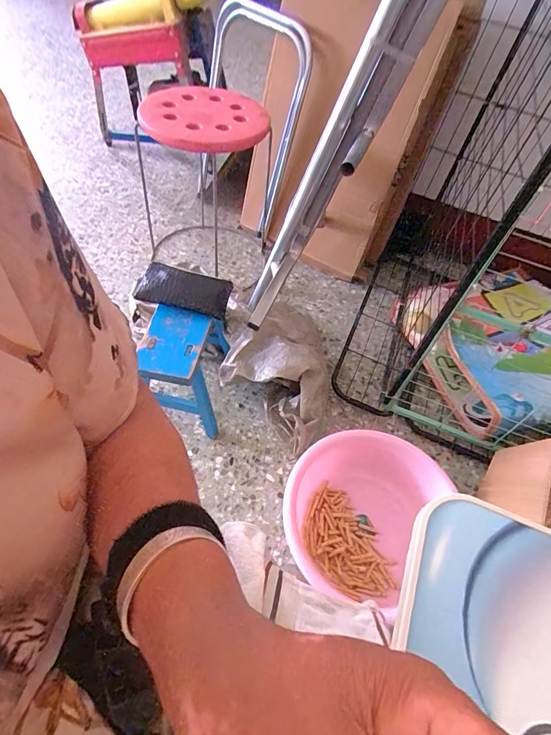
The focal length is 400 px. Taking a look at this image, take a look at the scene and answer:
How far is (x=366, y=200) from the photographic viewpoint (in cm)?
130.8

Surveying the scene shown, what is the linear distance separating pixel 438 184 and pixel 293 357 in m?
1.197

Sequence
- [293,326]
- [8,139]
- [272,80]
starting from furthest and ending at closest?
[272,80]
[293,326]
[8,139]

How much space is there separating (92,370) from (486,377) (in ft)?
3.618

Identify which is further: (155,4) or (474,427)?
(155,4)

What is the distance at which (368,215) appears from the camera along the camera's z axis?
4.443ft

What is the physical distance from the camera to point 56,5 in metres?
1.499

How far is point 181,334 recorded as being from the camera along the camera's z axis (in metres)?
0.787

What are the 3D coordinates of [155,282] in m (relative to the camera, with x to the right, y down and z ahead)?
(-0.251, -0.178, 0.835)

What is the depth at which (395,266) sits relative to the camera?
1516mm

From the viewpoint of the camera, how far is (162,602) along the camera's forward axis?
0.170m

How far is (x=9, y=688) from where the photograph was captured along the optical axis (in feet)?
0.649

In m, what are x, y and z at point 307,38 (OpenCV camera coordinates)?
(0.091, -0.934, 1.132)

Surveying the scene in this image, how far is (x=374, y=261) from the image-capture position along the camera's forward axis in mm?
1499

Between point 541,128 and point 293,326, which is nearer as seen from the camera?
point 293,326

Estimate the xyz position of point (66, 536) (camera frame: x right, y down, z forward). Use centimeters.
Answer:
(-11.3, 9.1, 21.7)

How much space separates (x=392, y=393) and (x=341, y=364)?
21.4 centimetres

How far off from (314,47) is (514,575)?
151.1cm

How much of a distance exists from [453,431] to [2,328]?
3.343 feet

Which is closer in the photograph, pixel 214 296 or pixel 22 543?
pixel 22 543

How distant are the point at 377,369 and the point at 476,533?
840mm

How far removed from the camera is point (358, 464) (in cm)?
89.6

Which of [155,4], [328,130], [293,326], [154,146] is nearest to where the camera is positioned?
[328,130]
